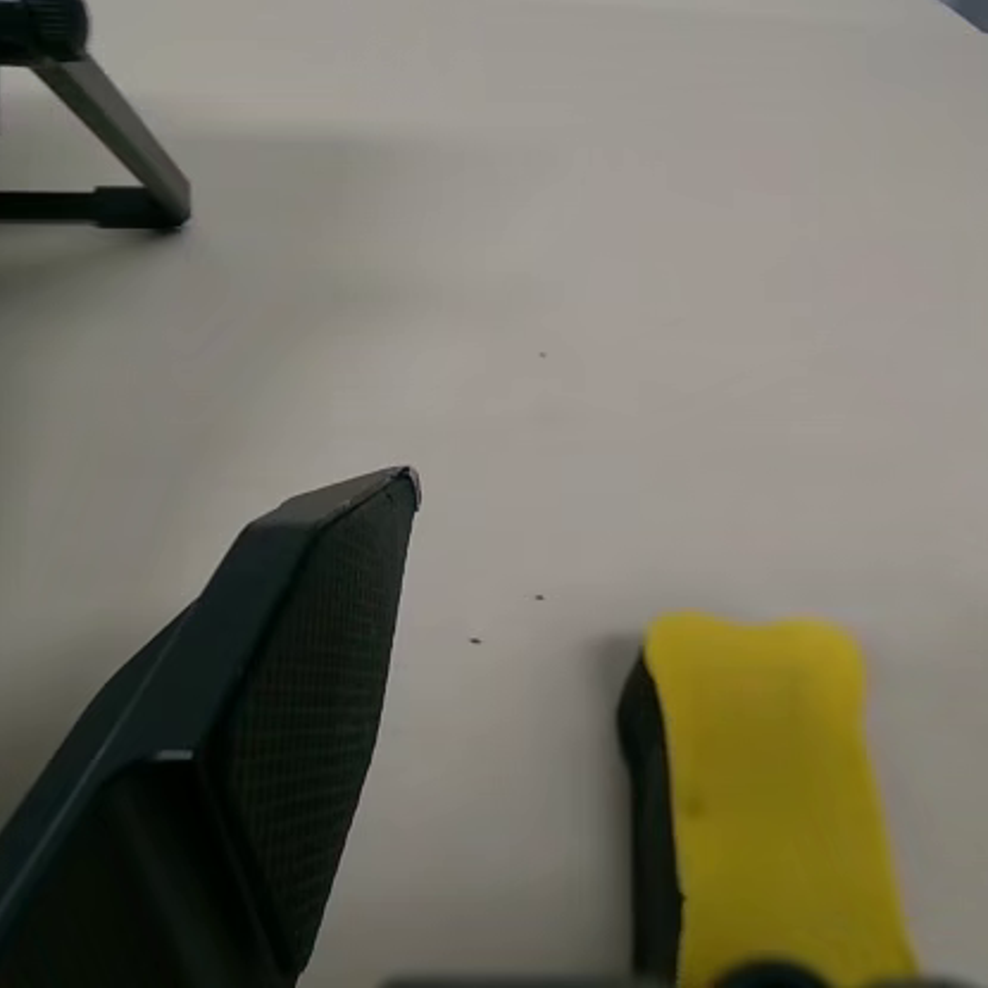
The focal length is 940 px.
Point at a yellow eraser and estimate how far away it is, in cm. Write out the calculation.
Pixel: (772, 801)
Edges: (633, 810), (880, 793)
Span in the image = √((880 − 633)² + (810 − 793)²) = 248 px
True span ≈ 3.6 cm
Distance = focal length × true span ÷ span in the image = 940 × 3.6 ÷ 248 = 13.6 cm
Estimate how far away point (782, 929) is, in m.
0.119
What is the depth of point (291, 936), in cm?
6.8
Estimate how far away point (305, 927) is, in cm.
7.1
